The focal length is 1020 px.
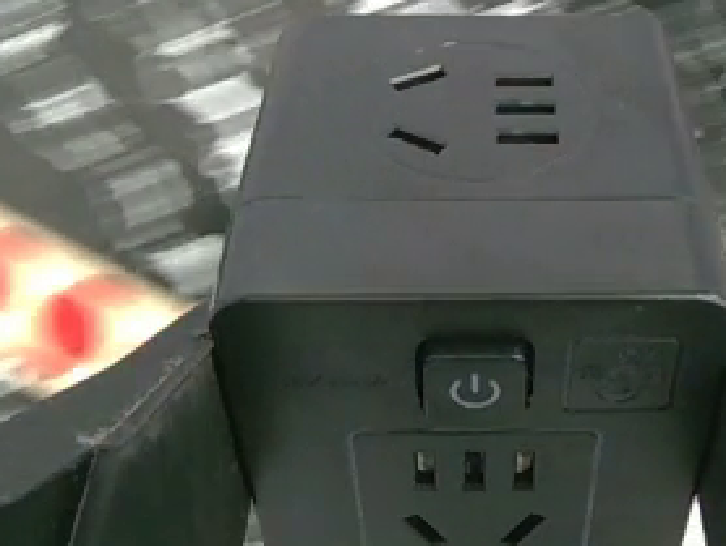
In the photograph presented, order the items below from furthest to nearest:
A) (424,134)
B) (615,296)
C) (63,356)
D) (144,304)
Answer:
1. (144,304)
2. (63,356)
3. (424,134)
4. (615,296)

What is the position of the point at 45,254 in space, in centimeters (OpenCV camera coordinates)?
(-14.1, -0.9, 47.9)

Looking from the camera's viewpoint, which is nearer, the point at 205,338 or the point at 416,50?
the point at 205,338

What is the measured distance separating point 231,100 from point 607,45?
36.8 centimetres

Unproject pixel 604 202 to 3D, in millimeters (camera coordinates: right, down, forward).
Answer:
(29, -8, 118)

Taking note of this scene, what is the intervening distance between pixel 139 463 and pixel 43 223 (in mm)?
410

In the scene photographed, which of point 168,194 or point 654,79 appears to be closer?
point 654,79

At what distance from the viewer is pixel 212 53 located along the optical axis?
49.8 cm

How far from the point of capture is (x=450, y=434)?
0.124 m

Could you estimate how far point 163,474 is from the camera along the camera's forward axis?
10.3 cm

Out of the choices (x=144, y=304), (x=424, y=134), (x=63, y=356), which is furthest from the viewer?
(x=144, y=304)

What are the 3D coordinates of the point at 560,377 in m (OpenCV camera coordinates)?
(0.023, 0.012, 0.116)

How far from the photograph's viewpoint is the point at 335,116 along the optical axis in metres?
0.135

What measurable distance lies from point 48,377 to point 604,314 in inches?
14.41

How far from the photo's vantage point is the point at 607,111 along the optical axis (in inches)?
5.13

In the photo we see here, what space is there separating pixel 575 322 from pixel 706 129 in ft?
1.319

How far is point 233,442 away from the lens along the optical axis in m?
0.129

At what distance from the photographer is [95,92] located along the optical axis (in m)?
0.497

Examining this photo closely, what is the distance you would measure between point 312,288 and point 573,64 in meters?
0.052

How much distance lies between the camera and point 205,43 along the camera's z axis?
49.9cm

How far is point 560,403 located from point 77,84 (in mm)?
423

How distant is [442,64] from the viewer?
0.140 meters

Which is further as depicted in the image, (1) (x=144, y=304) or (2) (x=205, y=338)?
(1) (x=144, y=304)
